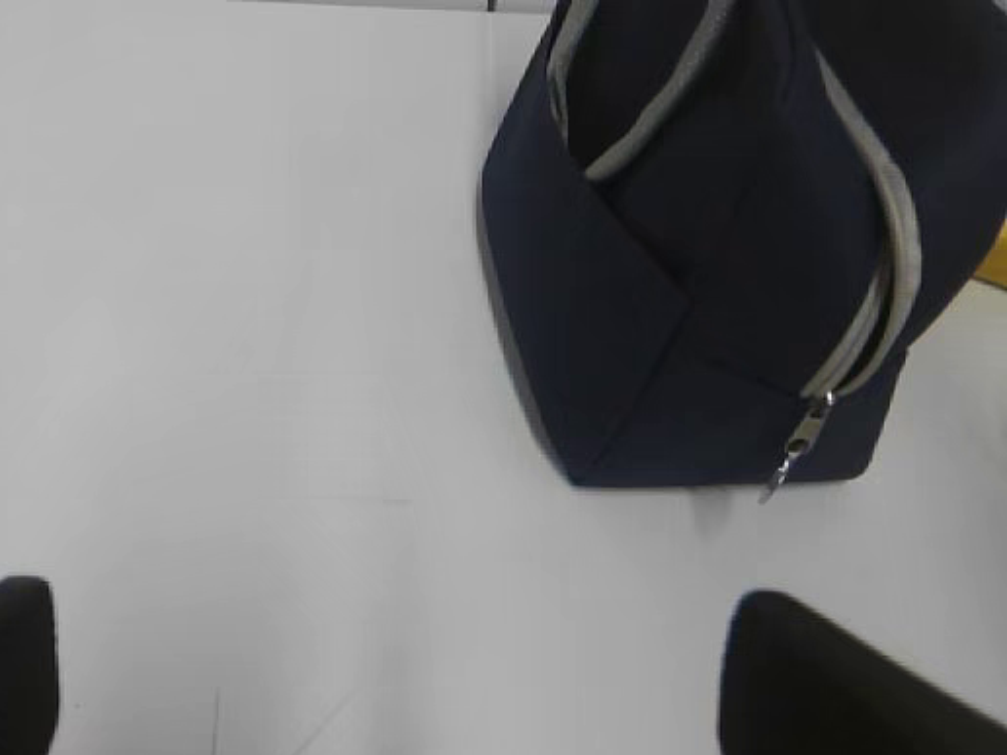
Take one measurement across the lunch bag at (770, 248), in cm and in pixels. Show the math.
Physical span ≈ 19.3 cm
Endpoints: (479, 248), (988, 248)
Span in pixels = 988 − 479 = 509 px
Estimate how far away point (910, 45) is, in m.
0.282
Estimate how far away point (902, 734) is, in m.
0.085
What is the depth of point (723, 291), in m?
0.292
